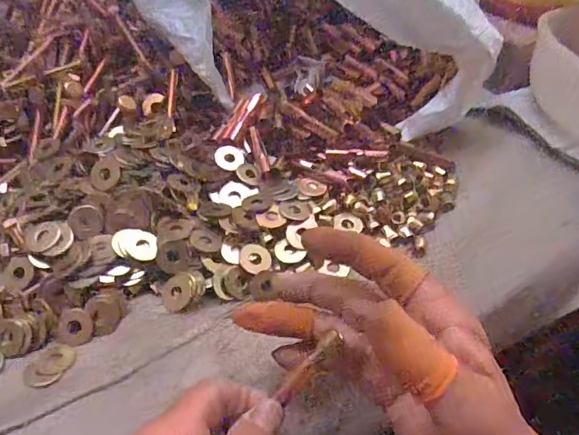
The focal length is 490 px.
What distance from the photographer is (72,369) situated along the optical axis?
0.273 meters

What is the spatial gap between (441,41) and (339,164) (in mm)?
112

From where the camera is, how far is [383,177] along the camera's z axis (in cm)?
35.6

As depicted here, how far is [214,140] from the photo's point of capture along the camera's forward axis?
361 mm

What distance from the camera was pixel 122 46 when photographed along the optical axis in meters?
0.395

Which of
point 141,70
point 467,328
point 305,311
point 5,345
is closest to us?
point 467,328

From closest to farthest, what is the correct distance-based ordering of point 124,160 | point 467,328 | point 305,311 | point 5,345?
1. point 467,328
2. point 305,311
3. point 5,345
4. point 124,160

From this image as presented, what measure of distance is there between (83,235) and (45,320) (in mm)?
54

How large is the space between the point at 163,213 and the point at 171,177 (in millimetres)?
29

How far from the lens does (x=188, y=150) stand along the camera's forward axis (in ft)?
1.148

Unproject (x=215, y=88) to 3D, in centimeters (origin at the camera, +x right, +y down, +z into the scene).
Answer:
(-5.6, -9.7, 36.5)

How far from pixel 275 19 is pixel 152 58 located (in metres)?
0.117

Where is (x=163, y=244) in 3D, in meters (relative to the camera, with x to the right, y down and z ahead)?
(-0.078, 0.017, 0.302)

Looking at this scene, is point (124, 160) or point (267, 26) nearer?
point (124, 160)

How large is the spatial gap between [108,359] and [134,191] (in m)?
0.105

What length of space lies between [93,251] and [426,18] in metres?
0.268

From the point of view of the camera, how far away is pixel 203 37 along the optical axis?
0.352 meters

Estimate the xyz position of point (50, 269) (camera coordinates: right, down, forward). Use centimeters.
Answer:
(-14.4, 3.1, 29.5)

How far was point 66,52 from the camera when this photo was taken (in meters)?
0.393

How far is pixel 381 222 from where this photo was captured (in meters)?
0.337

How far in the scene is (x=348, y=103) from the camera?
0.370 metres

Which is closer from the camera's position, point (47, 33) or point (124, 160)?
point (124, 160)

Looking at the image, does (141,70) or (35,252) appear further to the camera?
(141,70)
